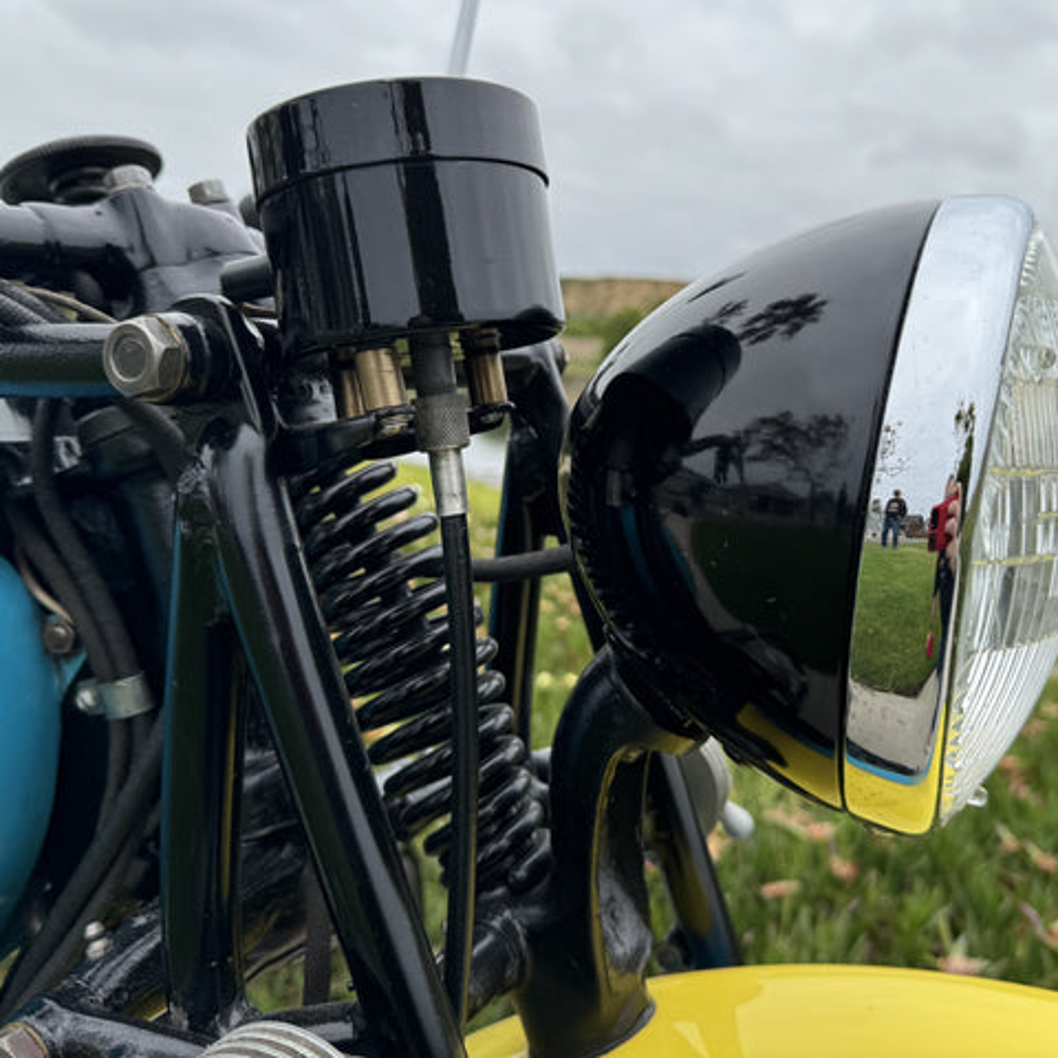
Looking at the picture, what's the actual width of the hex bolt near (146, 358)?
Around 2.4 centimetres, I'd say.

Can you tell whether the black cylindrical canister is broader than 10 centimetres?
No.

Report the depth value at the motorcycle headlight.
The motorcycle headlight sits about 49.6 centimetres away.

